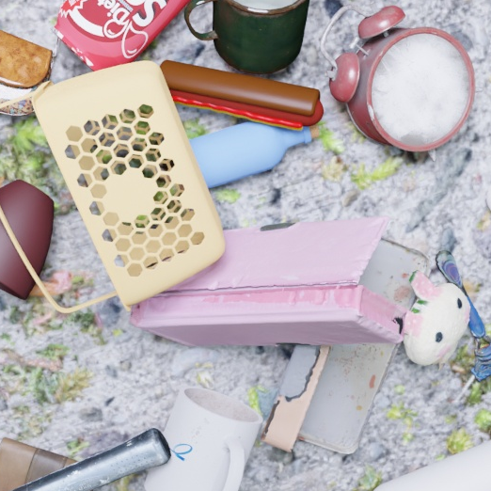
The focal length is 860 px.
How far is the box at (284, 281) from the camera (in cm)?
74.3
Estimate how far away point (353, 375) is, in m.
0.77
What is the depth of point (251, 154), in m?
0.77
